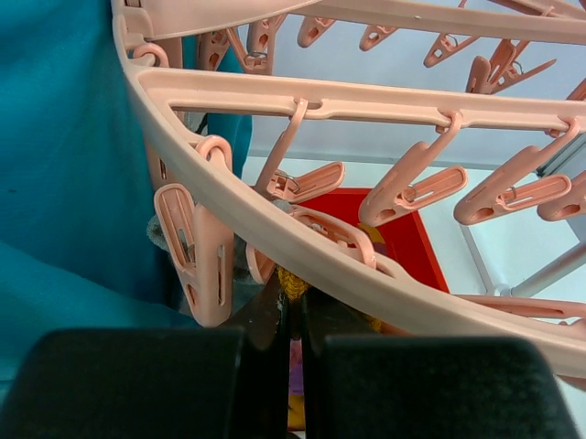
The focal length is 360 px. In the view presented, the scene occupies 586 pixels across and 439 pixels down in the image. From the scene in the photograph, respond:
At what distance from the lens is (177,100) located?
11.6 cm

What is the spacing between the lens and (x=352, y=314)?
93mm

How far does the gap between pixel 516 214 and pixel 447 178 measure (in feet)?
2.170

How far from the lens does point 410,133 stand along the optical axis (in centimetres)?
73.1

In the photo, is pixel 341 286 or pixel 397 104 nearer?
pixel 341 286

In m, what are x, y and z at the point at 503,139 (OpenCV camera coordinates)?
(0.446, -0.177, 0.775)

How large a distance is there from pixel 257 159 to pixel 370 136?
0.760 ft

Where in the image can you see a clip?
(198,251)

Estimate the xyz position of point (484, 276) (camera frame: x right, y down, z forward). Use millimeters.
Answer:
(318, 95, 608)

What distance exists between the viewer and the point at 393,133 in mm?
726

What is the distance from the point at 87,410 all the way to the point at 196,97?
0.345 ft

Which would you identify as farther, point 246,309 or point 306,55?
point 306,55

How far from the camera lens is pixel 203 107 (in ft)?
0.389

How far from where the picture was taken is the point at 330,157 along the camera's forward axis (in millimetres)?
747

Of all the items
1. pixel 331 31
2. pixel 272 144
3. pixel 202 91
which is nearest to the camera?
pixel 202 91

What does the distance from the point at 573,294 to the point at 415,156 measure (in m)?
0.666

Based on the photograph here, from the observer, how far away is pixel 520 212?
0.736 metres

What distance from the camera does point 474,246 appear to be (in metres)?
0.640
